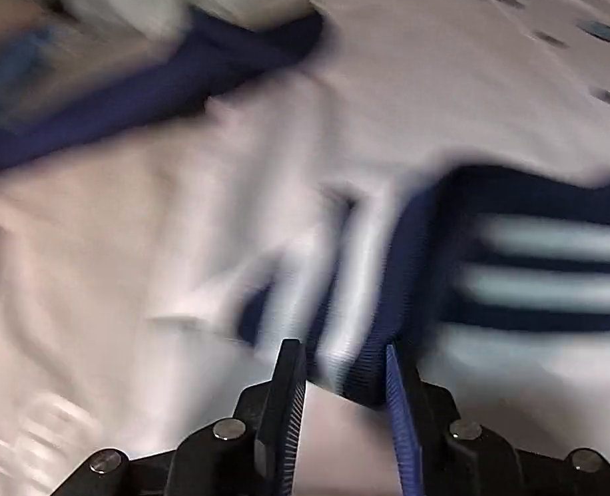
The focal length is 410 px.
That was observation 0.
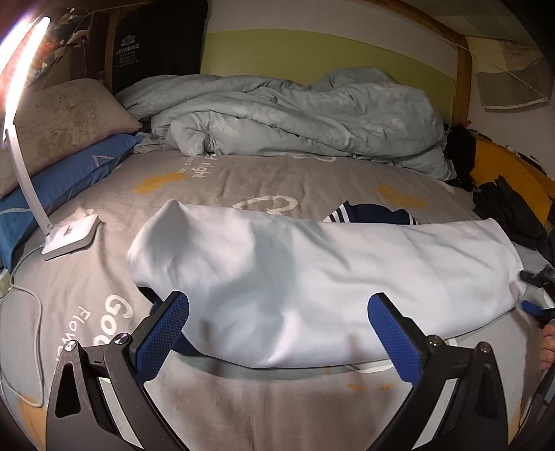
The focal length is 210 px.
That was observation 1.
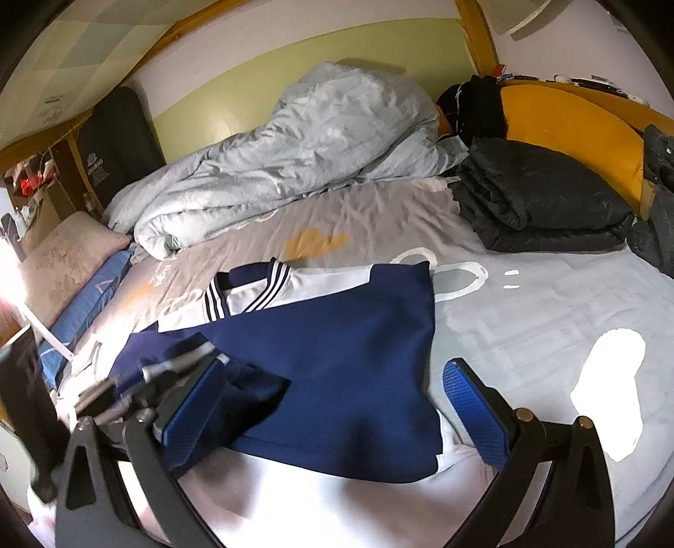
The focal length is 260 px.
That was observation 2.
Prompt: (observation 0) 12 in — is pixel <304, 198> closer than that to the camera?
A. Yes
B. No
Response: A

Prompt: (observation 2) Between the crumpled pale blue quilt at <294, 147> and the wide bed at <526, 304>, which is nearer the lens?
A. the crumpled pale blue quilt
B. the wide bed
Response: B

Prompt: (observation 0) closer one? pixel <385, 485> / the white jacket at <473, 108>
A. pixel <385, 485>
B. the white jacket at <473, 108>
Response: A

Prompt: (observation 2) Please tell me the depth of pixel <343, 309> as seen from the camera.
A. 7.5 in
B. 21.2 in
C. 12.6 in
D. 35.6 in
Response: C

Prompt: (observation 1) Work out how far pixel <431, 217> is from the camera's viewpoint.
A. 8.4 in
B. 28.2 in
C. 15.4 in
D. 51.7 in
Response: C

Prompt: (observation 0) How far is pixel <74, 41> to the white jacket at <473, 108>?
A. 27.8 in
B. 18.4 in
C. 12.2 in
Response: A

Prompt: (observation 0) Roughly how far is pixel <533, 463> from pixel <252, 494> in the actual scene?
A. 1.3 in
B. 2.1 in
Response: B

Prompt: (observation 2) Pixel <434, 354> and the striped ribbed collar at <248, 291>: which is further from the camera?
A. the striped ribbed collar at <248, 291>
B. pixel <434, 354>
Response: A

